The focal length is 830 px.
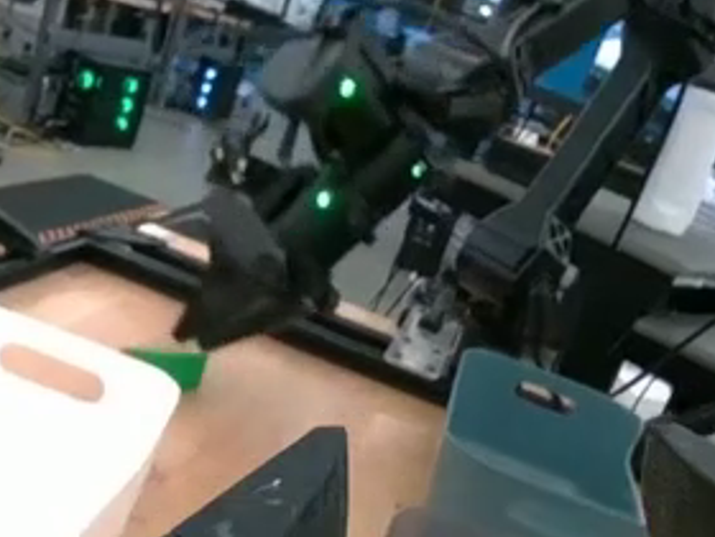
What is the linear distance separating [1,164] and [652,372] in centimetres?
364.8

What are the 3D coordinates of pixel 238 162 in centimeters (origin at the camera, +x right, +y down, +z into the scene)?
(-7.8, -6.9, 56.4)

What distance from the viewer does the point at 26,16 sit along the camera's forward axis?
4650 mm

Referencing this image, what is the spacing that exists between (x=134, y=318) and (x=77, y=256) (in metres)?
0.104

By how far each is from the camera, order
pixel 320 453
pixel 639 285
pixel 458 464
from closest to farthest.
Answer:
pixel 320 453 < pixel 458 464 < pixel 639 285

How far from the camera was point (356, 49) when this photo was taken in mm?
508

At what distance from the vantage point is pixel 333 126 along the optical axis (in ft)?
1.673

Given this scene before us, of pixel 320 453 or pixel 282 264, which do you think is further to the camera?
pixel 282 264

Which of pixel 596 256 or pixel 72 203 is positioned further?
pixel 72 203

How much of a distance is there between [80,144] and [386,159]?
4.541 metres

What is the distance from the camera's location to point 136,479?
37.6 cm

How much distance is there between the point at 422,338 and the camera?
770 mm

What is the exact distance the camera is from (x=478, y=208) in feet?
3.666

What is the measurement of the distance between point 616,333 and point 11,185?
321.6 centimetres

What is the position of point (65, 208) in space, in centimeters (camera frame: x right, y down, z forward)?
(-121.8, -24.4, 357.4)

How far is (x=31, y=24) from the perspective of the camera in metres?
4.659

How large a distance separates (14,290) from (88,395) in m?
0.264

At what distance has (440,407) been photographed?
0.711 metres

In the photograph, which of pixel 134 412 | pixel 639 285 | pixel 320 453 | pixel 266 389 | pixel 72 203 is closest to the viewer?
pixel 320 453

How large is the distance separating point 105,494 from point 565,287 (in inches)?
18.01

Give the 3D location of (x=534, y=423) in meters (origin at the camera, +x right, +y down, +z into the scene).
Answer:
(0.140, 0.122, 0.640)

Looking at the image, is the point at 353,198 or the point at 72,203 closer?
the point at 353,198

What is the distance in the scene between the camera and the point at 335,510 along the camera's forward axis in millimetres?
93
